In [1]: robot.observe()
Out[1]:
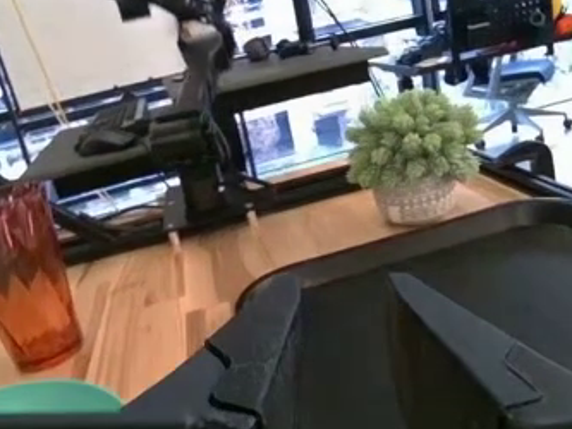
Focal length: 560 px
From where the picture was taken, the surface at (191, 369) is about 2.7 inches away.
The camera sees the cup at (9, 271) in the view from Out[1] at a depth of 19.2 inches.
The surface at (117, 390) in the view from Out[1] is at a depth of 18.2 inches.
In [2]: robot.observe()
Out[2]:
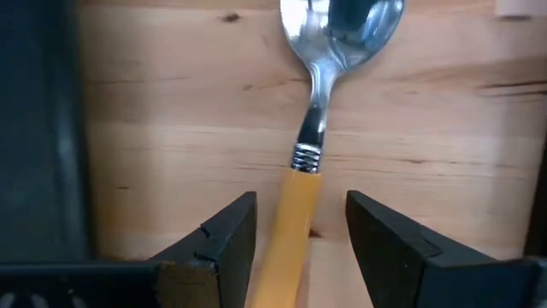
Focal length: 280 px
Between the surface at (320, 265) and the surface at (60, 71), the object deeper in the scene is the surface at (320, 265).
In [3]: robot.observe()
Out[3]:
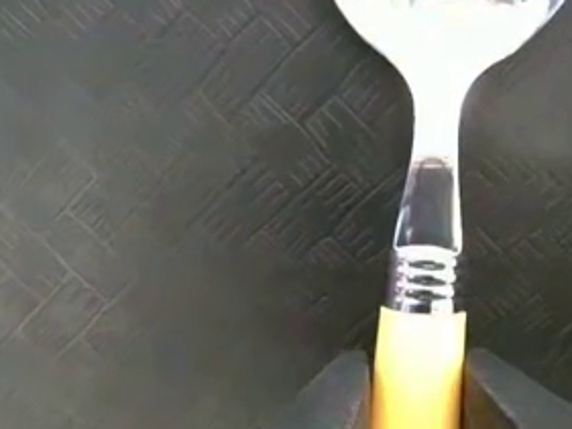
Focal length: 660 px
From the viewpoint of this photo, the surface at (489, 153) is 4.4 inches away.
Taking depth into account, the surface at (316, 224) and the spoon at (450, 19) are 1.6 inches apart.
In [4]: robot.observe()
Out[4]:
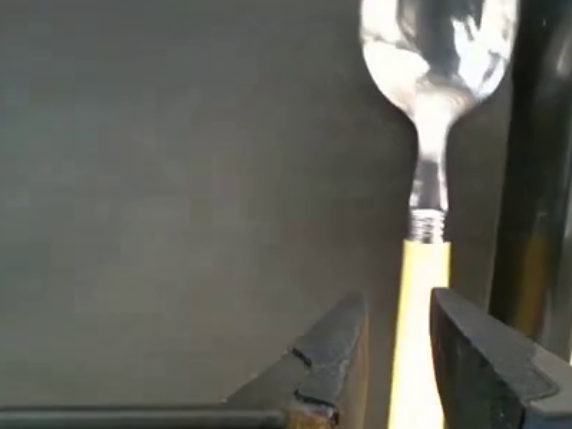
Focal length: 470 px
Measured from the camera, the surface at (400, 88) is 5.3 inches away.
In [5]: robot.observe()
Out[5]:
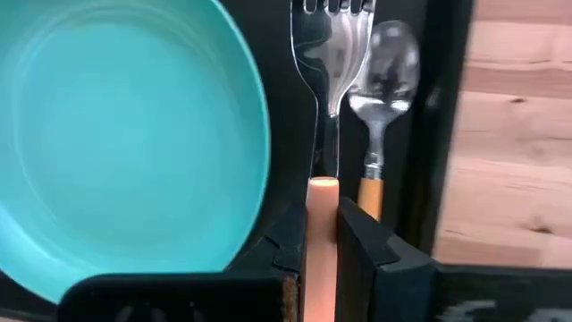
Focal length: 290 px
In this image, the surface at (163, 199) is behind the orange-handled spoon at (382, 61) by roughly 1.8 inches.
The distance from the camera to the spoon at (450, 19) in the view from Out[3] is 3.9 inches.
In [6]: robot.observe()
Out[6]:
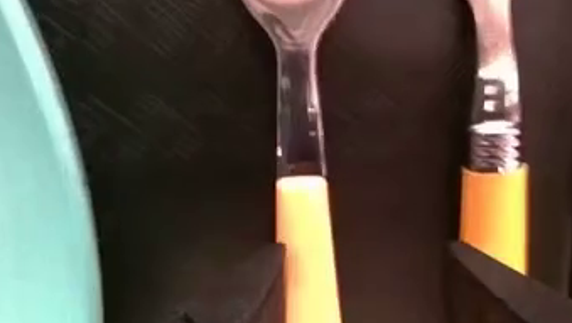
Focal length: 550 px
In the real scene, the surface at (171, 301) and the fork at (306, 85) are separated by 2.4 inches, point to point.
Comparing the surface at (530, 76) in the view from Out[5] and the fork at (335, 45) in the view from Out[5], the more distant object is the surface at (530, 76) in the view from Out[5].
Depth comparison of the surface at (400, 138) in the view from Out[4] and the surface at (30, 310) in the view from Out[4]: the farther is the surface at (30, 310) in the view from Out[4].
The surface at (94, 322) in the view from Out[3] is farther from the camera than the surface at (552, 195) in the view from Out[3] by 0.8 inches.
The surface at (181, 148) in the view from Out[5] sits 8.8 inches from the camera.
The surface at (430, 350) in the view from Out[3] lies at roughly 3.8 inches from the camera.
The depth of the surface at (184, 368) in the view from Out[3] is 5.0 inches.
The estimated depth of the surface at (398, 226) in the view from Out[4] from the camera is 6.0 inches.
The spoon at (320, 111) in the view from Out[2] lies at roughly 4.1 inches from the camera.
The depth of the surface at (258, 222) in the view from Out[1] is 30.3 inches.
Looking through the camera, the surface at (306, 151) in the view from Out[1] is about 136.5 inches away.
